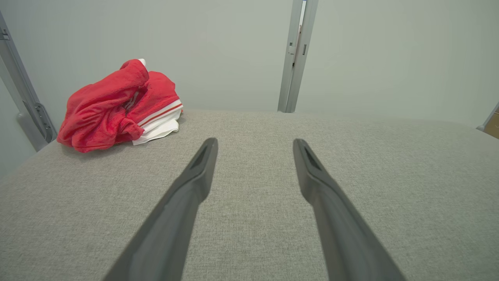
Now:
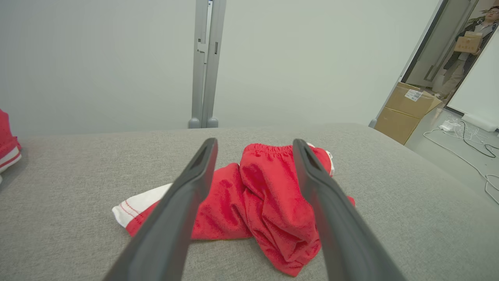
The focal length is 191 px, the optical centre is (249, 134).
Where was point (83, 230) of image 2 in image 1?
[229, 153]
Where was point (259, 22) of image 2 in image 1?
[346, 23]
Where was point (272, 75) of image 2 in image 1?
[356, 72]
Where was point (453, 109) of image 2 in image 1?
out of view
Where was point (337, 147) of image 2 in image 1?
[426, 136]
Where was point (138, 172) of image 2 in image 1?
[254, 130]
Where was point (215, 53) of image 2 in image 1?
[303, 54]
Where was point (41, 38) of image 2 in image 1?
[182, 47]
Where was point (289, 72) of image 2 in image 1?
[375, 69]
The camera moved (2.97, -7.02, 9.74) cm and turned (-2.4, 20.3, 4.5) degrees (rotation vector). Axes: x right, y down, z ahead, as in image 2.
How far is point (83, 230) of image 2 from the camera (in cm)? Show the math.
Match in image 1: (229, 153)
Lens distortion: too large to triangulate
Depth ≈ 17.9 cm
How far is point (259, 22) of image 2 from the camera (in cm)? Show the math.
Match in image 1: (346, 23)
Lens distortion: small
Corrected for the turn = (346, 23) rotated by (2.4, -20.3, -4.5) degrees = (264, 19)
Shift in x = 264 − 259 = 5 px, too small to triangulate
Depth ≈ 58.7 cm
